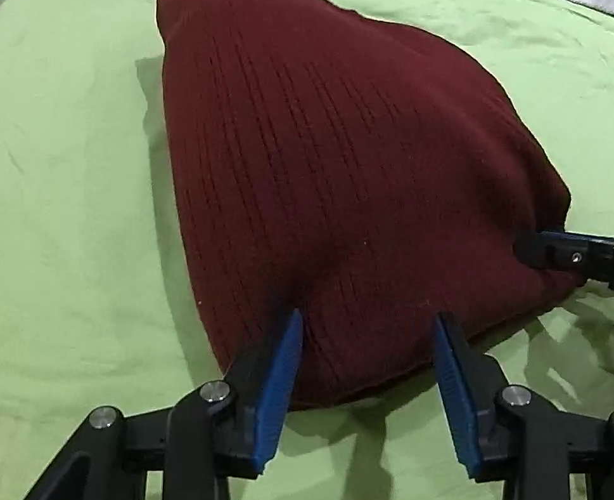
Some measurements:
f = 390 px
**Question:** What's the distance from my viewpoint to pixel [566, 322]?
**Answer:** 17.8 centimeters.

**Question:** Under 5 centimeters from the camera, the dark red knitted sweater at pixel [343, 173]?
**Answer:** No.

